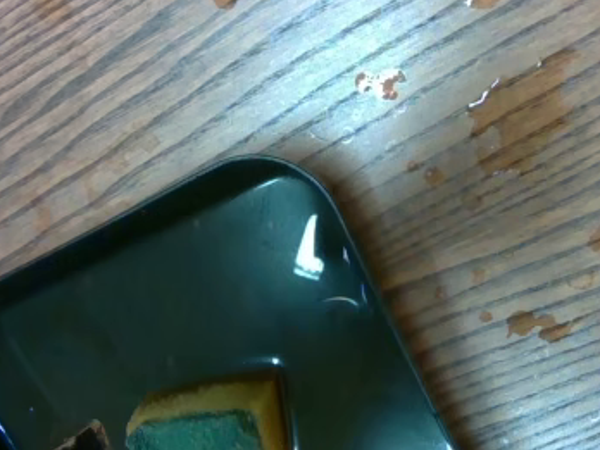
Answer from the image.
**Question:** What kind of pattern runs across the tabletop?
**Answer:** The tabletop has a wood-grain pattern of dark streaks running diagonally.

**Question:** Between the spot seen at (175, 319) and the surface at (528, 440), what's the distance? A rough figure will do. Tell me briefly.
**Answer:** Around 0.15 metres.

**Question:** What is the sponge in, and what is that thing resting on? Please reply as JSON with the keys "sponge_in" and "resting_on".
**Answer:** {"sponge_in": "dark tray", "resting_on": "wooden table"}

**Question:** What's the depth of the surface at (137, 273) in this frame? A rough figure will do. Tell me briefly.
**Answer:** Roughly 0.22 metres.

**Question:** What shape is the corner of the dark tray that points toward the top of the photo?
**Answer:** The tray's corner is rounded rather than sharply pointed.

**Question:** Let me know whether the surface at (245, 178) is farther from the camera than 0.4 metres. Reply YES or NO.
**Answer:** NO

**Question:** depth from camera for the spot seen at (175, 319)
A rough figure will do. Tell me briefly.
**Answer:** The depth is 0.22 metres.

